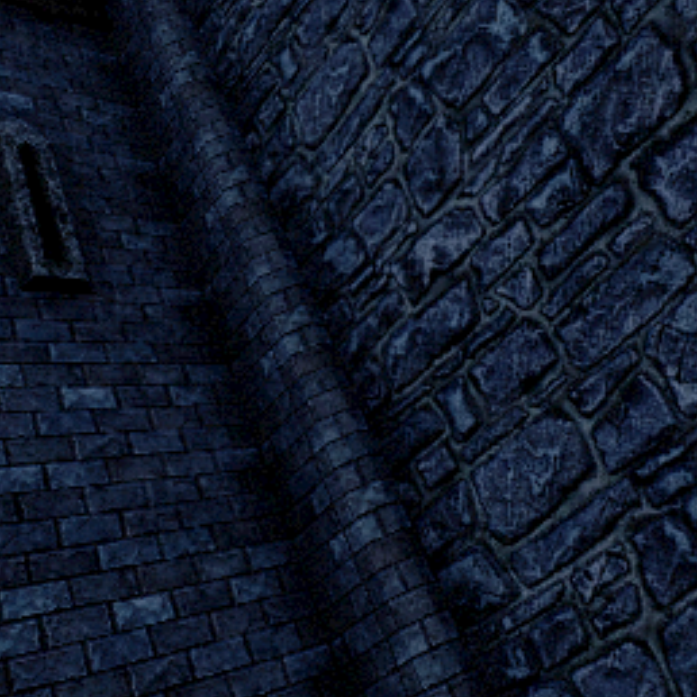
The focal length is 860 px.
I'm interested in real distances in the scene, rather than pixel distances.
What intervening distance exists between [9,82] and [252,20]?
220 centimetres

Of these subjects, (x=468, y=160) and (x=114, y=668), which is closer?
(x=114, y=668)

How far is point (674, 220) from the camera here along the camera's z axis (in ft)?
15.3

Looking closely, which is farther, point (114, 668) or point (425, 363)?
point (425, 363)

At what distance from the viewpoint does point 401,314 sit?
6185 mm

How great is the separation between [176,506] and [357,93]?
10.9ft

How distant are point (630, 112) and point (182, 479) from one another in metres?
3.84

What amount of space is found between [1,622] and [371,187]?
3.68 m

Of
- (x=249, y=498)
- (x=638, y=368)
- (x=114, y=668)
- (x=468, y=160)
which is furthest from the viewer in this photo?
(x=249, y=498)

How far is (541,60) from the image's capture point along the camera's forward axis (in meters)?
5.30

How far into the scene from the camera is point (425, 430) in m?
6.00

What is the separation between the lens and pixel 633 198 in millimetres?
4834

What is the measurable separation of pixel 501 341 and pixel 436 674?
2.08m

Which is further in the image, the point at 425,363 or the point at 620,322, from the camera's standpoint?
the point at 425,363

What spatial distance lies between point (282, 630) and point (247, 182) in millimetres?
3542

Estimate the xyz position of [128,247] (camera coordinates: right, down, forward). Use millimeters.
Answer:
(-1809, -879, 7205)

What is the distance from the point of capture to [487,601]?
5.60 m

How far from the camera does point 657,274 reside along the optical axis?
15.5 ft

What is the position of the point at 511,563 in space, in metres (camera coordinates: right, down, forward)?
(1.02, 1.29, 5.47)

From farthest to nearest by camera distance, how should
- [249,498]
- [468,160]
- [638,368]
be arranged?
[249,498], [468,160], [638,368]

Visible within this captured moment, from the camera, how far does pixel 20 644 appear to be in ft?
16.3

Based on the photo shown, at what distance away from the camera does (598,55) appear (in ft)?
16.4

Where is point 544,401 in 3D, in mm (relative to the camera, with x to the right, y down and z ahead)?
(1206, 293, 5288)
